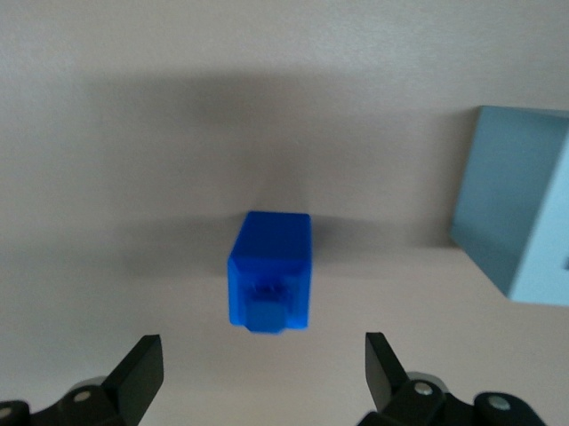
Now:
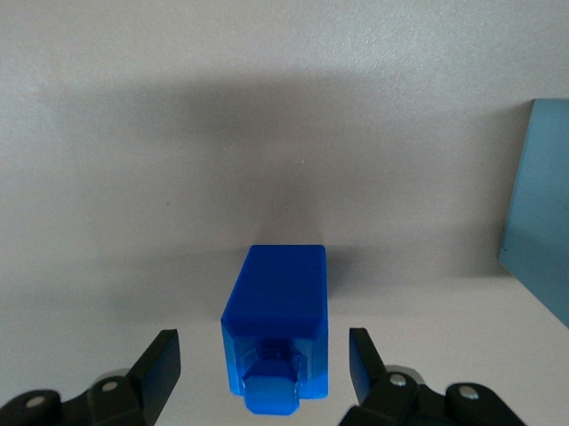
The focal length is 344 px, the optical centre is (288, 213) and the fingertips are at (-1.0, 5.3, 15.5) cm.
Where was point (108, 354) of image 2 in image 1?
[113, 302]
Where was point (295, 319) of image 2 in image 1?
[287, 262]
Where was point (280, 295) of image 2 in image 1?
[274, 246]
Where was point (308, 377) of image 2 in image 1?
[293, 310]
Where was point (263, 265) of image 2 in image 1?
[259, 225]
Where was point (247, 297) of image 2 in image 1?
[248, 246]
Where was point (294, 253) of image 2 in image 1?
[285, 219]
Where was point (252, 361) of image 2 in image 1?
[251, 293]
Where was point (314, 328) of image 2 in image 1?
[301, 269]
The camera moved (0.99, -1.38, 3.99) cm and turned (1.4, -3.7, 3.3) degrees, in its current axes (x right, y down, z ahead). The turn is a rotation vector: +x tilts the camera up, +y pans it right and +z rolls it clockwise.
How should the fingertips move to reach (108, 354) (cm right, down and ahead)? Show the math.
Same point in image 1: (113, 302)
Lens distortion: small
Without the rotation = (113, 302) rotated by (-1.4, 3.7, -3.3) degrees = (144, 317)
Parallax in y = 317 - 354 = -37 px
Pixels from centre = 317 - 213 = 104 px
Depth = (focal length · move down - pixels from centre · move ahead) / parallax = (344 · (-1.38) - 104 · 3.99) / (-37) = (-474.72 - 414.96) / (-37) = -889.68 / (-37) = 24.0 cm
Right of the camera ≈ -12.7 cm
Down from the camera ≈ 10.0 cm
From the fingertips = (right, down, depth) - fingertips = (-12.7, 10.0, 24.0) - (-1.0, 5.3, 15.5) = (-11.7, 4.7, 8.5) cm
Between the fingers? no
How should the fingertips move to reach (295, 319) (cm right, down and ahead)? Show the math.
Same point in image 1: (287, 262)
Lens distortion: small
Without the rotation = (287, 262) rotated by (-1.4, 3.7, -3.3) degrees = (312, 270)
Parallax in y = 270 - 319 = -49 px
Pixels from centre = 270 - 213 = 57 px
Depth = (focal length · move down - pixels from centre · move ahead) / parallax = (344 · (-1.38) - 57 · 3.99) / (-49) = (-474.72 - 227.43) / (-49) = -702.15 / (-49) = 14.3 cm
Right of the camera = (x - centre x) · depth / focal length = (295 - 288) · 14.3 / 344 = 0.3 cm
Down from the camera = (y - centre y) · depth / focal length = (319 - 213) · 14.3 / 344 = 4.4 cm
From the fingertips = (right, down, depth) - fingertips = (0.3, 4.4, 14.3) - (-1.0, 5.3, 15.5) = (1.3, -0.9, -1.2) cm
Between the fingers? yes
